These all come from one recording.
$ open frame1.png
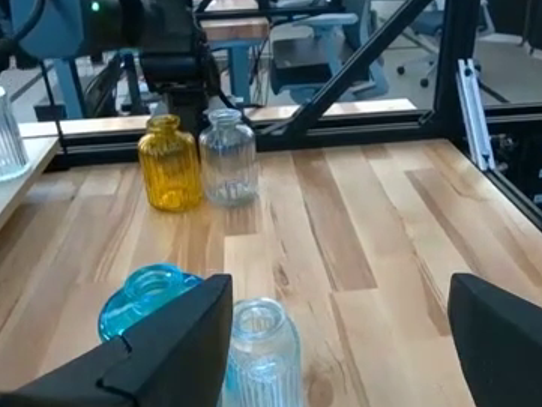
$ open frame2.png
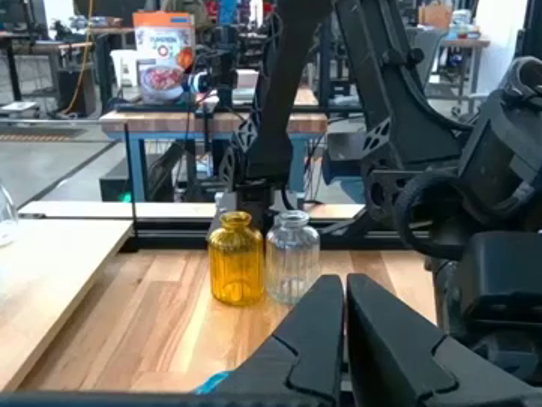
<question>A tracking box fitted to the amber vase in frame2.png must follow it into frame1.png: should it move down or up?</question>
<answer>Up</answer>
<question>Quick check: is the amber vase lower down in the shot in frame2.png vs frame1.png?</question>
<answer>Yes</answer>
